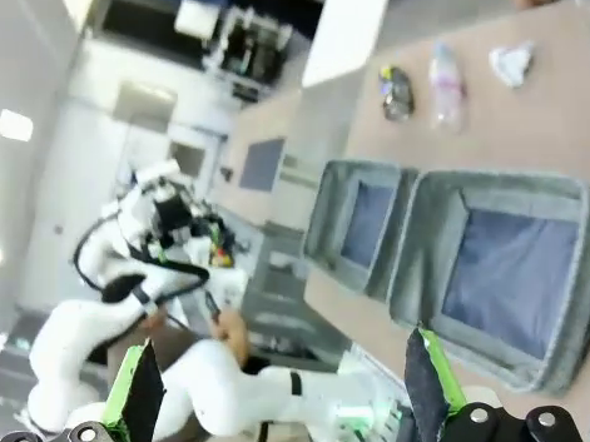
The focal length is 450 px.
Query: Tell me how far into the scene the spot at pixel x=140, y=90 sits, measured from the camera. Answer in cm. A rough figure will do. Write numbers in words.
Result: Five hundred eighty-six centimetres
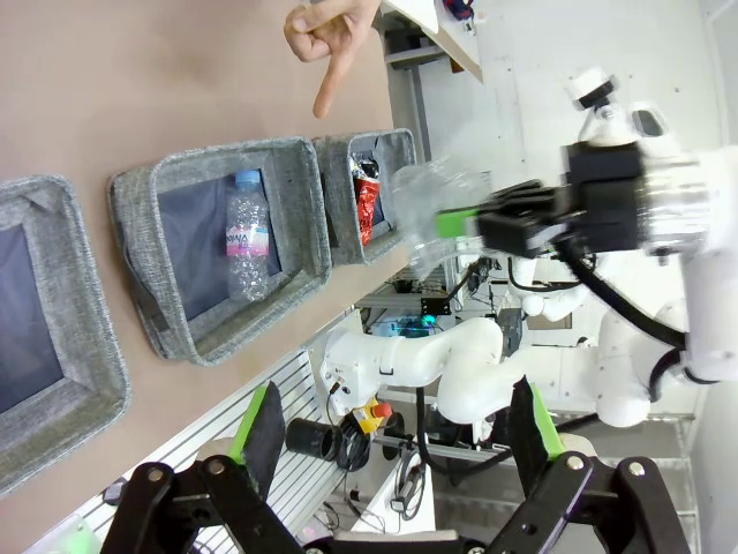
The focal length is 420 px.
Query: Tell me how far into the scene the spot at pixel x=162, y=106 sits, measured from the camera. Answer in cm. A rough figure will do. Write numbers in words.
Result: Forty-three centimetres
